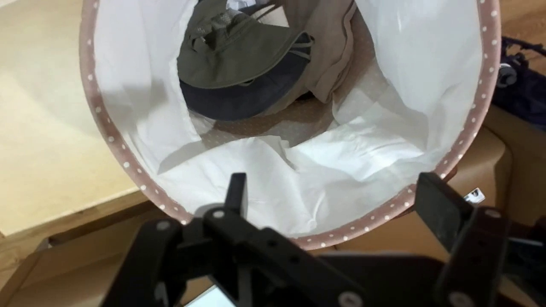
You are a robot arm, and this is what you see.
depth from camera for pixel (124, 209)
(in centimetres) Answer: 138 cm
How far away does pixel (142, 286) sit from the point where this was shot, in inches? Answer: 3 in
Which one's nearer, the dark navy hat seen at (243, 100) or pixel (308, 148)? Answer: pixel (308, 148)
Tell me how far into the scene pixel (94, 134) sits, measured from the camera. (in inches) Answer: 29 in
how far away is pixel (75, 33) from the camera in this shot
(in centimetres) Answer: 63 cm
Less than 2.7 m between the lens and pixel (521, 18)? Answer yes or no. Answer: yes
